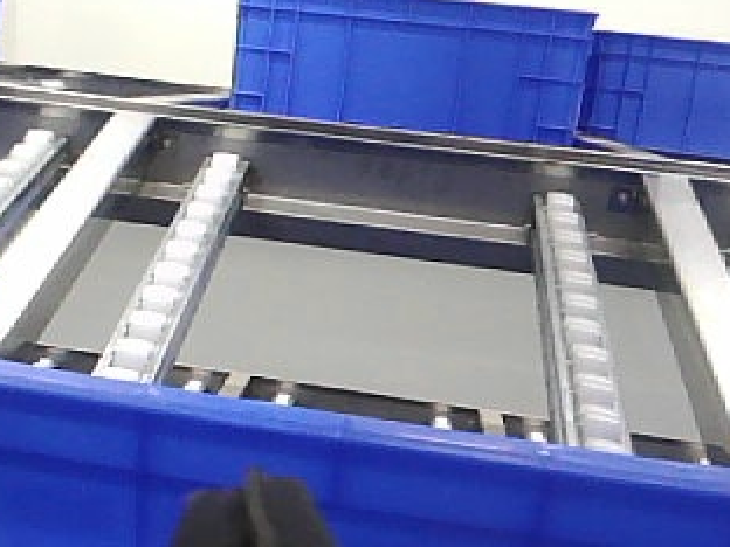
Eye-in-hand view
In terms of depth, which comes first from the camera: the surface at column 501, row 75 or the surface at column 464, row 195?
The surface at column 464, row 195
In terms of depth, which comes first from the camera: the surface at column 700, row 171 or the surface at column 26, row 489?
The surface at column 26, row 489
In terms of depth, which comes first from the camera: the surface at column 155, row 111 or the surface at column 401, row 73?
The surface at column 155, row 111
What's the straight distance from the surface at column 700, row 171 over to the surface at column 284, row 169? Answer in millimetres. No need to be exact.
374 mm
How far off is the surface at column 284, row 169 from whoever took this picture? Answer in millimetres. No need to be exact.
1082 mm
